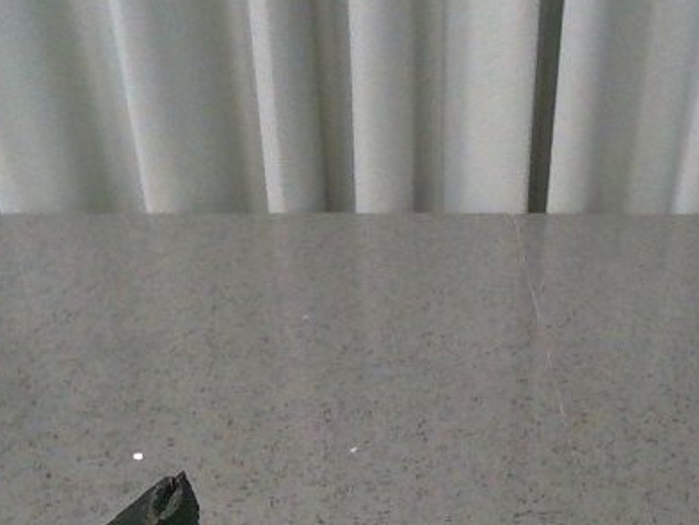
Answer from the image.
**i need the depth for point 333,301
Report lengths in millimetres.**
I'd say 500 mm.

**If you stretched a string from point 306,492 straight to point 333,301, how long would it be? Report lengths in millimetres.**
It's about 193 mm.

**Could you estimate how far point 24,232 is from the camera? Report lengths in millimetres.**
Roughly 641 mm from the viewpoint.

